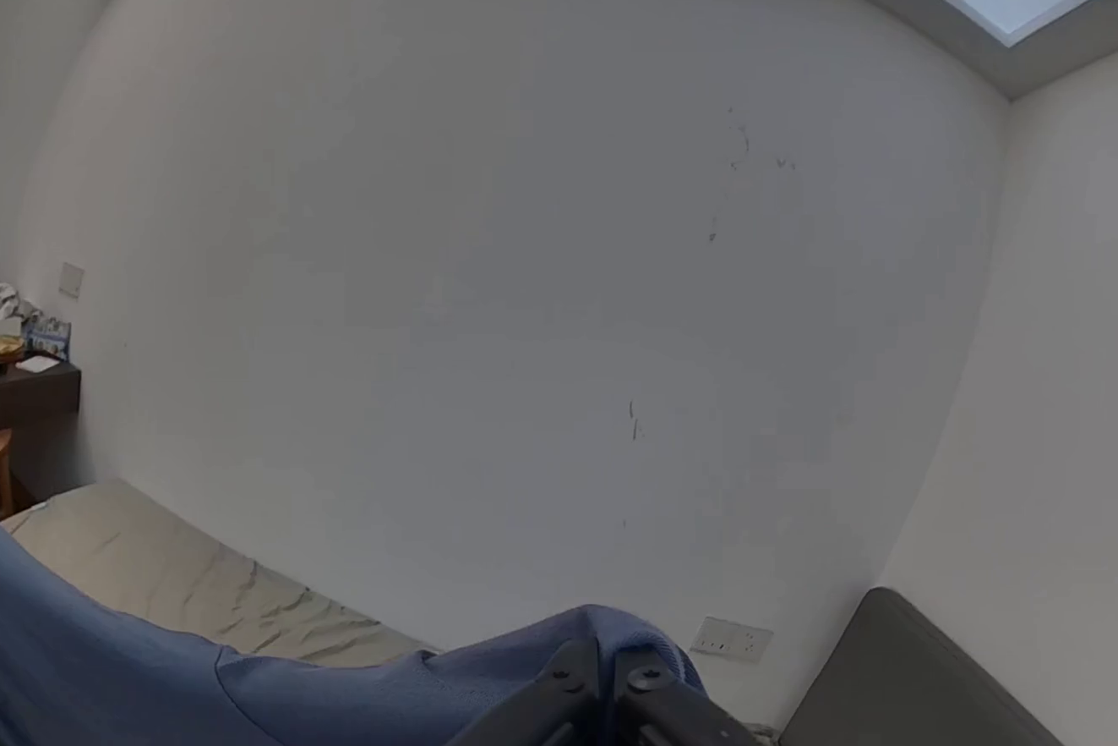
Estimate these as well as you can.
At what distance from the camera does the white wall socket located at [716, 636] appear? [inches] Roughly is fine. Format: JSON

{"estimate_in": 40}

